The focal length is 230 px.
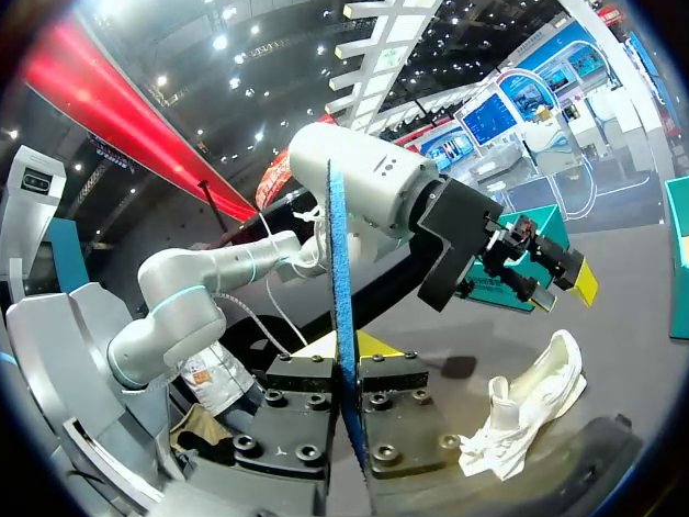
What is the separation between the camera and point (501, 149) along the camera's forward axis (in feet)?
16.382

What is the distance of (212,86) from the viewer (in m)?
3.674

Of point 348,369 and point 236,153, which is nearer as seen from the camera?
point 348,369

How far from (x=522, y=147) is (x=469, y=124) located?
2.189 metres

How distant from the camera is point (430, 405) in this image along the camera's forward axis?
0.218 feet

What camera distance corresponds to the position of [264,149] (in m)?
6.685

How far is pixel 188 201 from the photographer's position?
580.1 centimetres

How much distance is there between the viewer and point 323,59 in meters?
4.579

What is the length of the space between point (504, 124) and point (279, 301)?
7112 mm

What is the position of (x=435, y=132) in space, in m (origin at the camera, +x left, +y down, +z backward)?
(-3.089, -4.274, -6.666)

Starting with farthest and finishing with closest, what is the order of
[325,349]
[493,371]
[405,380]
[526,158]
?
[526,158] > [493,371] > [325,349] > [405,380]

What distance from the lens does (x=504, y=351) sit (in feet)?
1.280

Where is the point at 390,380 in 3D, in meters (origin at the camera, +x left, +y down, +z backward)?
(-0.017, 0.046, -0.078)

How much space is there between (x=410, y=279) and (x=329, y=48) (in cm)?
609.0

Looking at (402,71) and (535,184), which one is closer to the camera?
(535,184)

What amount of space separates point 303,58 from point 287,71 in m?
0.543

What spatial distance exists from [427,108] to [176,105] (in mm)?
7968

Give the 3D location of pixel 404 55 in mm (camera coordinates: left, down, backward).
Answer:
(-1923, -6511, -5177)

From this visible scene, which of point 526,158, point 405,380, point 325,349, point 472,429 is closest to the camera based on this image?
point 405,380

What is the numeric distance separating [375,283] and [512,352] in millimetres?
2428

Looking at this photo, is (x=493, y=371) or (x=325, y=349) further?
(x=493, y=371)

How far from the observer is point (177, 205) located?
18.638ft

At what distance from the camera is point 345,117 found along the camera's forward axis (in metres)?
6.969
